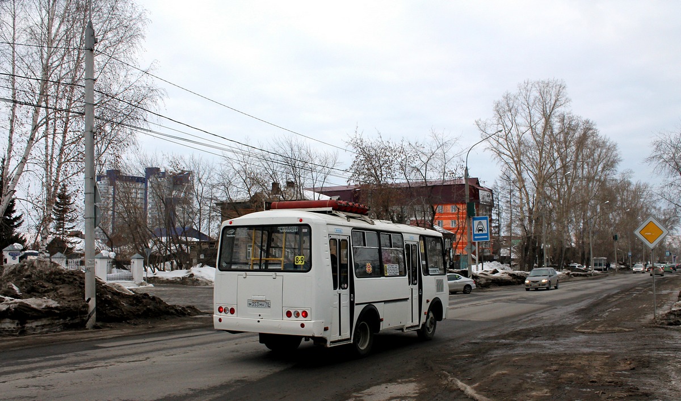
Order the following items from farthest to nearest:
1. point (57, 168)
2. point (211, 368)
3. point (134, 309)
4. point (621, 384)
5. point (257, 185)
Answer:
point (257, 185) → point (57, 168) → point (134, 309) → point (211, 368) → point (621, 384)

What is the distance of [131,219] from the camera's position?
49062 millimetres

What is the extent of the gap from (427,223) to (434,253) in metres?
33.6

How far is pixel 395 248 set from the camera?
1171 centimetres

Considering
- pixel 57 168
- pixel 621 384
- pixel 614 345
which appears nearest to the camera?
pixel 621 384

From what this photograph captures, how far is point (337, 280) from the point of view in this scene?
9617mm

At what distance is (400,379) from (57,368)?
544cm

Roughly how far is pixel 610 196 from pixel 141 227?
201 feet

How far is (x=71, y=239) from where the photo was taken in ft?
162

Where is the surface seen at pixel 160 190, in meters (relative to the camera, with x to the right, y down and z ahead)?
(-16.01, -0.86, 50.12)

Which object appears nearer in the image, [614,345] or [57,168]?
[614,345]

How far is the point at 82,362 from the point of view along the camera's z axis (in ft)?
31.6

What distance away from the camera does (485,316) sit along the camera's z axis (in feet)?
63.7

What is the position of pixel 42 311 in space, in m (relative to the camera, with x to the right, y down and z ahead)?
(-7.43, 2.76, 14.02)

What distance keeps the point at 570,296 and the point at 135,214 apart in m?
35.0

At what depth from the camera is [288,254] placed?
9.43 metres

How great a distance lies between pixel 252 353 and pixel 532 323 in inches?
384

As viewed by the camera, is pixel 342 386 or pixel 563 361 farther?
pixel 563 361

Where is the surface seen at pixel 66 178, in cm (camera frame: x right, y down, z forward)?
(-1220, -96, 2502)

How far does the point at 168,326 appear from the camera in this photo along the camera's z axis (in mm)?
15750

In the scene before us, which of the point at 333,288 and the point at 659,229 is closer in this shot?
the point at 333,288

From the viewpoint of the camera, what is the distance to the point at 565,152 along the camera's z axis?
62531mm

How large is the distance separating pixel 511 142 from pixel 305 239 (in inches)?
2201
